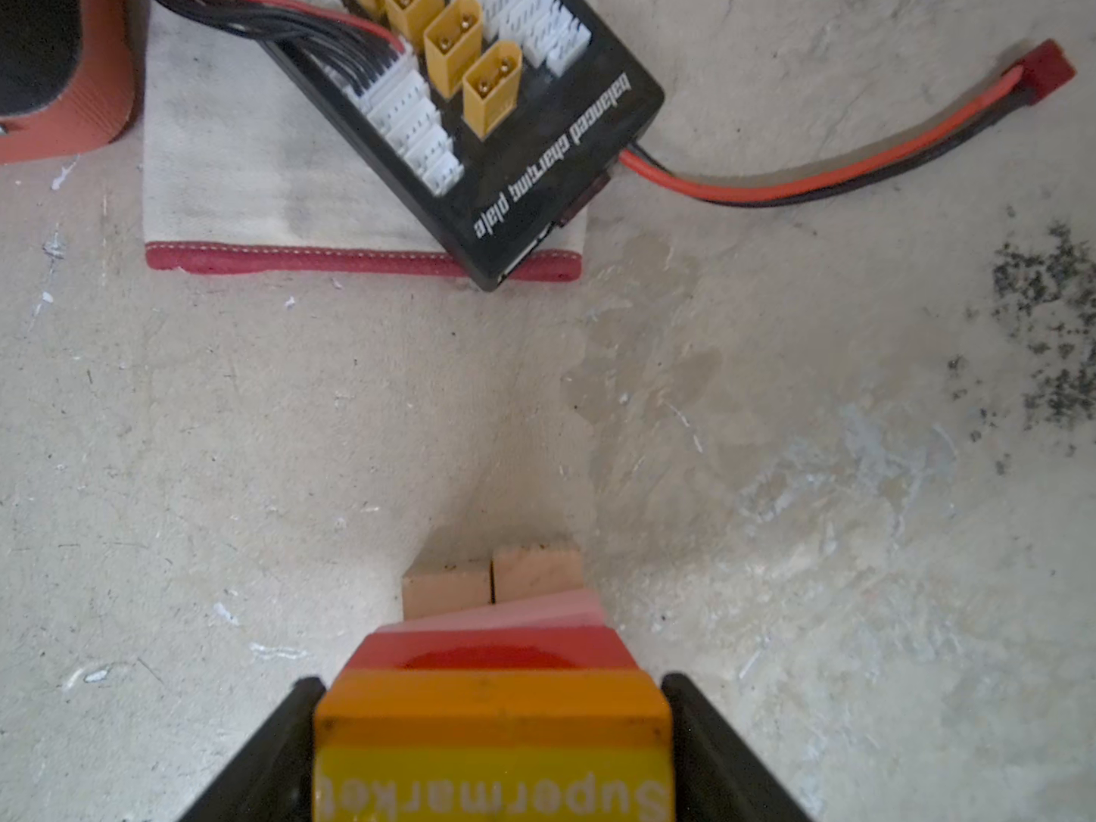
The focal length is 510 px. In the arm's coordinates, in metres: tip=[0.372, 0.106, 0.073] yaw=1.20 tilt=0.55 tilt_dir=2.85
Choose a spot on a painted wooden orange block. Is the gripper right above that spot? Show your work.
Painted wooden orange block: at (492, 712)
Spot straight below the gripper: (483, 709)
Gap right in the picture: about 0.002 m
Gap up in the picture: about 0.006 m
Picture right, in the arm's axes = (cos(yaw), sin(yaw)) = (cos(1.20), sin(1.20)) = (0.362, 0.932)
Picture up, in the arm's axes = (-sin(yaw), cos(yaw)) = (-0.932, 0.362)
Move = gap right * picture right + gap up * picture up = 0.002 * (0.362, 0.932) + 0.006 * (-0.932, 0.362) = (-0.005, 0.004) m
New position = tip + move = (0.372, 0.106) + (-0.005, 0.004) = (0.367, 0.110) m
Length of the move = sqrt((-0.005)^2 + 0.004^2) = 0.006 m
Lined up (within 0.02 m)? 0.006 < 0.02, so yes
